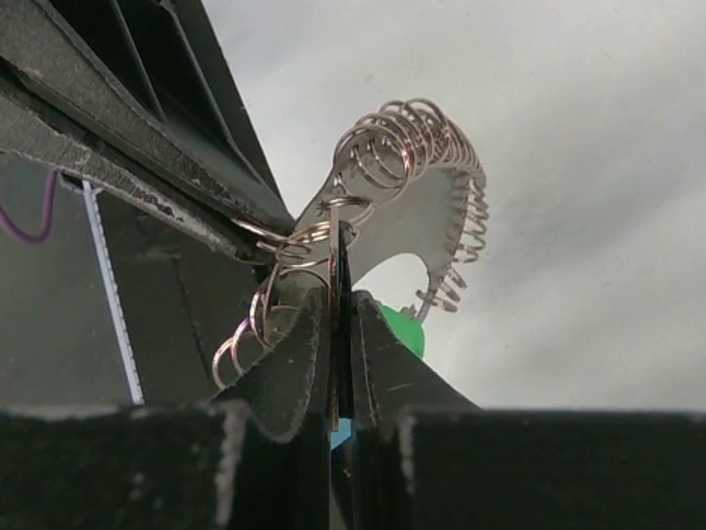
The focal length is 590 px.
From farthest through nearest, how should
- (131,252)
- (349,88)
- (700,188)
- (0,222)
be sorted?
(0,222), (131,252), (349,88), (700,188)

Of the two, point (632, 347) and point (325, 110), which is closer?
point (632, 347)

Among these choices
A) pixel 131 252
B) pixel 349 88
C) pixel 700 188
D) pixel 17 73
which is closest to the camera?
pixel 17 73

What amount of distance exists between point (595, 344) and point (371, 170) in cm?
22.3

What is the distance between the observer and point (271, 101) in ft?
1.453

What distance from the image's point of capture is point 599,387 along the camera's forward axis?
1.046ft

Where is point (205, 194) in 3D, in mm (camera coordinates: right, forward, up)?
(-33, 132, 16)

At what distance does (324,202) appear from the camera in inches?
5.63

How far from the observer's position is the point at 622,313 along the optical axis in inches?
12.60

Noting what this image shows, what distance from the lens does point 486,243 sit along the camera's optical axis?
356 millimetres

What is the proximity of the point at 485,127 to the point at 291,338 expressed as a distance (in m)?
0.296

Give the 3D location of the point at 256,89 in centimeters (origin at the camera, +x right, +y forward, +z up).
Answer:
(-7.5, 45.1, 13.7)

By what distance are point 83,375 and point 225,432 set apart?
482mm

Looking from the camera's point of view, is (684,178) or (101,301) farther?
(101,301)

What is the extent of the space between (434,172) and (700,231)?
217 millimetres

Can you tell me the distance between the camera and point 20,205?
535 mm

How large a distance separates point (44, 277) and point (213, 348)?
0.194 meters

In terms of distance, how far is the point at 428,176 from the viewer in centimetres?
16.7

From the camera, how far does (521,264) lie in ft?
1.135

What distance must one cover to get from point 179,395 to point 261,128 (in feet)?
0.668

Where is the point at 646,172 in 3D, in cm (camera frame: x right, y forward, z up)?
(16.4, 32.7, 5.2)

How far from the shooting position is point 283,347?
10.3 cm

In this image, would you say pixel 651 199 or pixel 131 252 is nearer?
pixel 651 199
